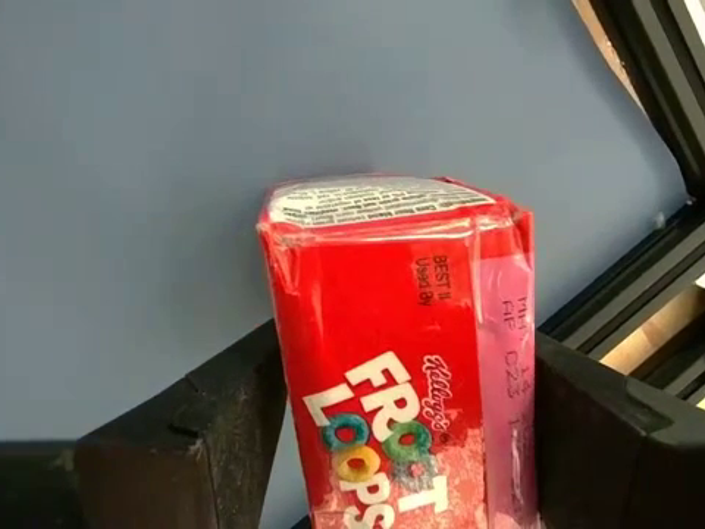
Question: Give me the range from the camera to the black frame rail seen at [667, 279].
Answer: About 8.3 in.

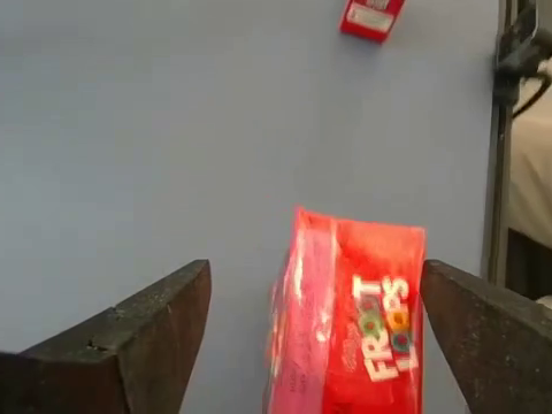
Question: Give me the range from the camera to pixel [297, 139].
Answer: About 11.8 in.

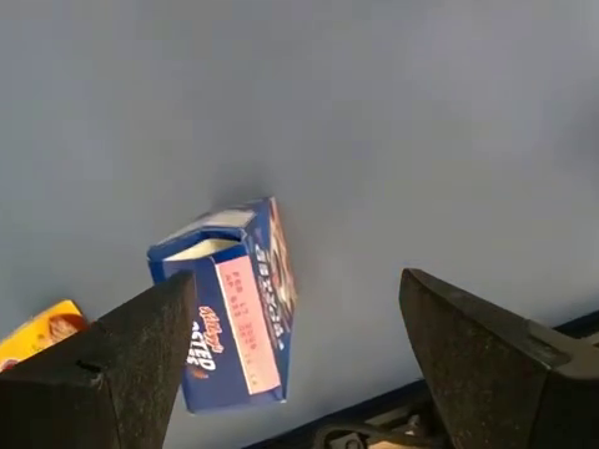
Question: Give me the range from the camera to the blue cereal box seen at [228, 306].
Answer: About 6.1 in.

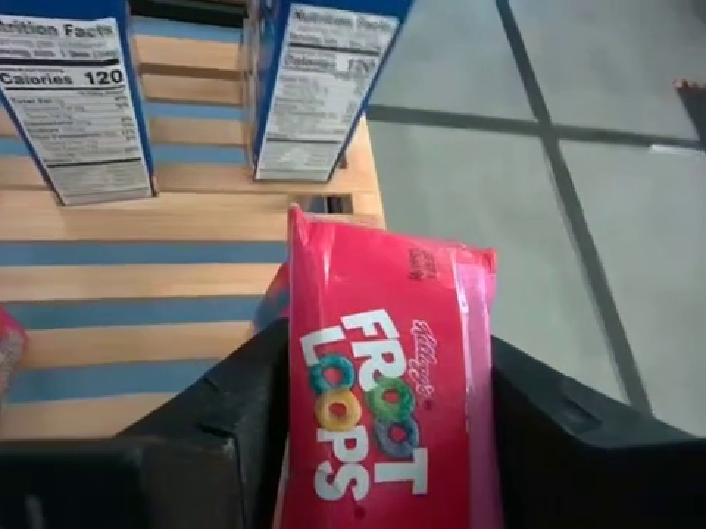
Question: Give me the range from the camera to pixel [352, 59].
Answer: About 6.8 in.

